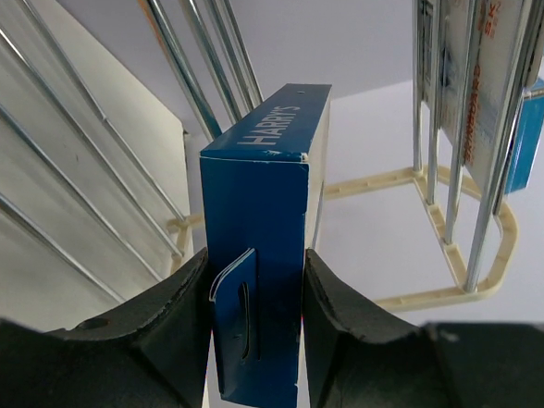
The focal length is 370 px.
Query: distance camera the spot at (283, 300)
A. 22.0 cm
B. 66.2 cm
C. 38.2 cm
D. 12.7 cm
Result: D. 12.7 cm
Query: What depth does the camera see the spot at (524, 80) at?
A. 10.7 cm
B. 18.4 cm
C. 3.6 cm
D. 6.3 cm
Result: B. 18.4 cm
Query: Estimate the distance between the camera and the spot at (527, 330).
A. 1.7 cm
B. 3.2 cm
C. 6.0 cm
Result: B. 3.2 cm
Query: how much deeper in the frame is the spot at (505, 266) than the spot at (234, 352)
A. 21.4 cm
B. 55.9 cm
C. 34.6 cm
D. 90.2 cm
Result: A. 21.4 cm
